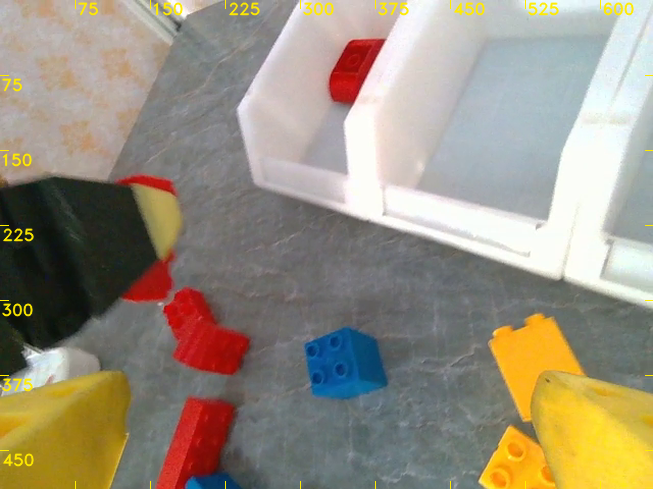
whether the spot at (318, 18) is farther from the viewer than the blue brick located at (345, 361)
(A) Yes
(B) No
(A) Yes
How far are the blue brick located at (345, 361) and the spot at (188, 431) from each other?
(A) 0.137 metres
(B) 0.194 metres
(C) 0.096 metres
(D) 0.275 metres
(A) 0.137 metres
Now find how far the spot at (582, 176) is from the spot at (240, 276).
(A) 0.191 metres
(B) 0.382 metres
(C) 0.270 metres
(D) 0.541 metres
(C) 0.270 metres
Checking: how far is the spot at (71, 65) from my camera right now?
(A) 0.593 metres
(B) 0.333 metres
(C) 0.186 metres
(A) 0.593 metres
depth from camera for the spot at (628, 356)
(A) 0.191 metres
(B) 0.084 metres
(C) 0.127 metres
(A) 0.191 metres
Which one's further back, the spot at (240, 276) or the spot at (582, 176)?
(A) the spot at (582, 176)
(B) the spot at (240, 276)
(B) the spot at (240, 276)
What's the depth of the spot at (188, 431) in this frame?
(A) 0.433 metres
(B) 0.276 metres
(B) 0.276 metres
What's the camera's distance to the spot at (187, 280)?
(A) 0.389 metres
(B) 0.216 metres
(A) 0.389 metres
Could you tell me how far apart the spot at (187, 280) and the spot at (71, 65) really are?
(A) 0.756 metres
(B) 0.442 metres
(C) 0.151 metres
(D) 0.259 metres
(B) 0.442 metres
